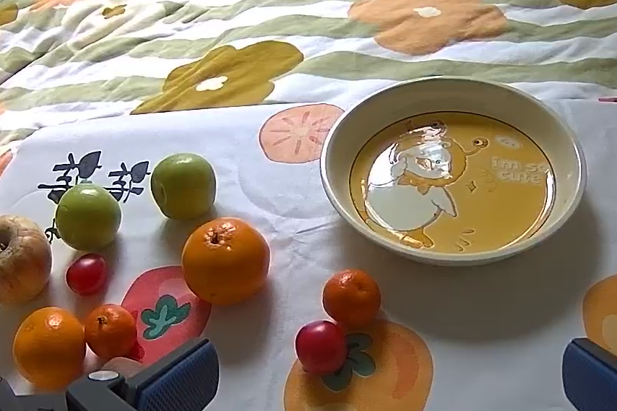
A tally swapped the sizes of the two items. Which item, the red tomato @ (320, 344) or the tangerine @ (224, 256), did it record as the large one?
A. the red tomato
B. the tangerine
Answer:
A
Suppose a life-size photo of the red tomato @ (320, 344) is scaled to the real-world size of the tangerine @ (224, 256). Does it get enlarged?
A. no
B. yes
Answer:
B
A pointer held at the red tomato @ (320, 344) should indicate the tangerine @ (224, 256). Which way in the image does it aim horizontally, left or right?
A. right
B. left
Answer:
B
Project the centers of the red tomato @ (320, 344) and the tangerine @ (224, 256) onto the image's horizontal axis. Which end of the resulting interval, left or right, comes from the red tomato @ (320, 344)?
A. right
B. left
Answer:
A
